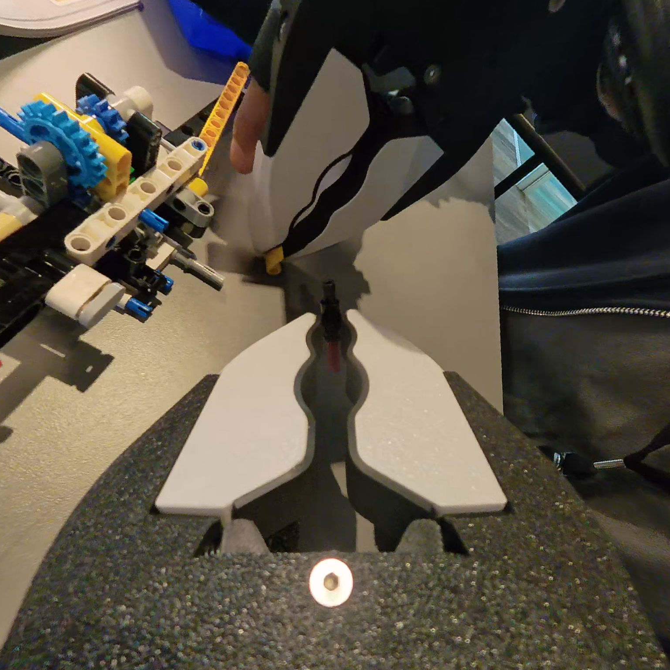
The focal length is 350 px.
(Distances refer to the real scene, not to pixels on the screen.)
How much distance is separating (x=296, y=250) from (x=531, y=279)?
9.11 inches

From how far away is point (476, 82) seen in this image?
5.04 inches

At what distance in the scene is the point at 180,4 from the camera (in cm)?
21.2

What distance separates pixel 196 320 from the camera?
0.509 ft

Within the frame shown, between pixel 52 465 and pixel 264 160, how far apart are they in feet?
0.420

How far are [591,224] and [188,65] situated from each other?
0.308m

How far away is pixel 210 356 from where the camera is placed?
0.498ft

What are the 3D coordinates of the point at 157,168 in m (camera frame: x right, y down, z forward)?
(-0.064, -0.060, 0.129)

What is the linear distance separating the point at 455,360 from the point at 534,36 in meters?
0.168

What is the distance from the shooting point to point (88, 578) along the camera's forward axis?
53 millimetres

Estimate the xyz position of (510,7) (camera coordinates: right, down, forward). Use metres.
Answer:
(0.054, -0.101, 0.112)

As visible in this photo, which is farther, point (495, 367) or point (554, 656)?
point (495, 367)

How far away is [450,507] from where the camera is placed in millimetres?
62

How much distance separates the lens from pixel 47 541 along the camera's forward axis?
0.103 metres

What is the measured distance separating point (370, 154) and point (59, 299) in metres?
0.123

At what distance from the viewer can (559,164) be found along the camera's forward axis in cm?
65.9

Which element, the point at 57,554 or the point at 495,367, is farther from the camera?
the point at 495,367

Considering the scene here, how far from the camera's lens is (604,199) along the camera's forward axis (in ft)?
0.953

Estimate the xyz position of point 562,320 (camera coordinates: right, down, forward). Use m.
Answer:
(0.177, -0.011, 0.275)

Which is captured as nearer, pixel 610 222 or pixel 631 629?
pixel 631 629

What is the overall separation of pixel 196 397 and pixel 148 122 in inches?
3.57
